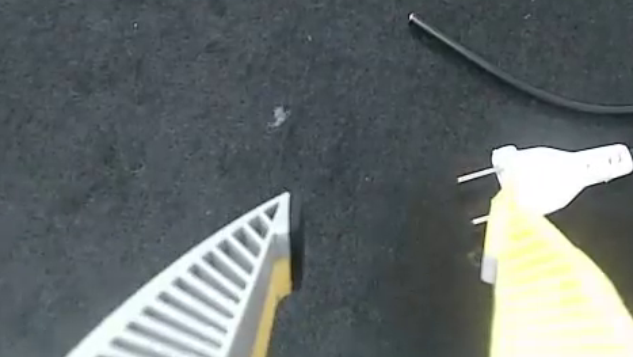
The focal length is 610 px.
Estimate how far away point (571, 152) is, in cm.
18.8
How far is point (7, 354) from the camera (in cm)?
17.3
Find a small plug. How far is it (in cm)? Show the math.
Pixel: (559, 171)
Edges: (557, 149), (558, 209)
Size in the image = √((558 - 557)² + (209 - 149)²) = 60 px
Physical size ≈ 1.7 cm
Distance from the camera = focal length · physical size / size in the image = 610 · 1.7 / 60 = 17.3 cm
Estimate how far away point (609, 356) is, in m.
0.09
